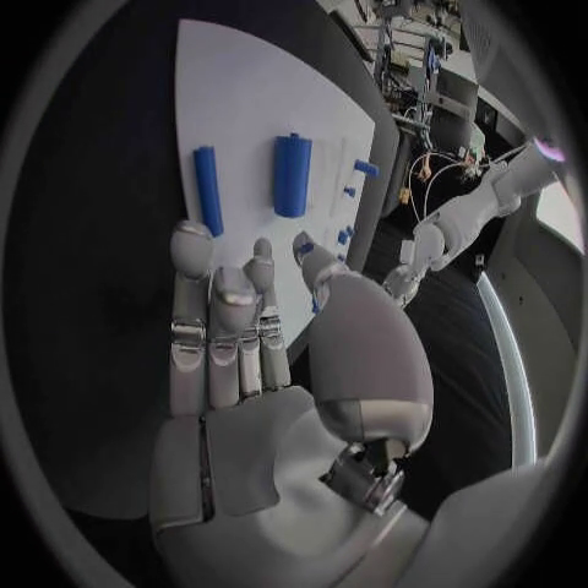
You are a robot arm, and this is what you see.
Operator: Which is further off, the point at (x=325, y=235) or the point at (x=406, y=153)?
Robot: The point at (x=406, y=153).
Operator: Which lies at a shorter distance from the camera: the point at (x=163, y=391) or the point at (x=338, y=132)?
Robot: The point at (x=163, y=391).
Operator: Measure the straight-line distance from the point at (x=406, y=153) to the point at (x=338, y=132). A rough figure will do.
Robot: 1.53 m.
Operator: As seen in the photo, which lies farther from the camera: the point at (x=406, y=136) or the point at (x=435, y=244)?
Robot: The point at (x=406, y=136).
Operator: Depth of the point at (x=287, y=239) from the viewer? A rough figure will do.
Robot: 0.20 m.
